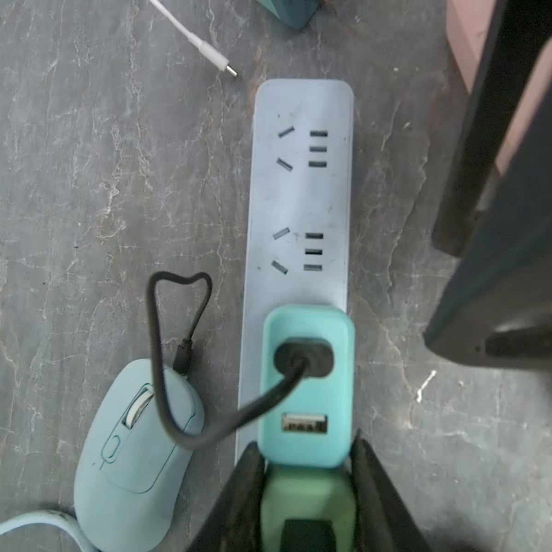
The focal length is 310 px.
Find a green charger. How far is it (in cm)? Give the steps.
Pixel: (307, 497)
Opposite edges: (260, 508), (357, 508)
Apparent size = 357 - 260 = 97 px
True size ≈ 2.1 cm
Depth = focal length * true size / apparent size = 310 * 2.1 / 97 = 6.7 cm
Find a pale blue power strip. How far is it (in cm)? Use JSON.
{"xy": [300, 190], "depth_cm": 12.7}
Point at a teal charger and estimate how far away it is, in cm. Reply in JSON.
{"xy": [305, 382], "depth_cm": 7.5}
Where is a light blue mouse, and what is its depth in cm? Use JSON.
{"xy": [135, 458], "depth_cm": 15.7}
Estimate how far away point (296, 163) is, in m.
0.128
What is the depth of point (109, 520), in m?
0.157
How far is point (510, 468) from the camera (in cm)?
12.7
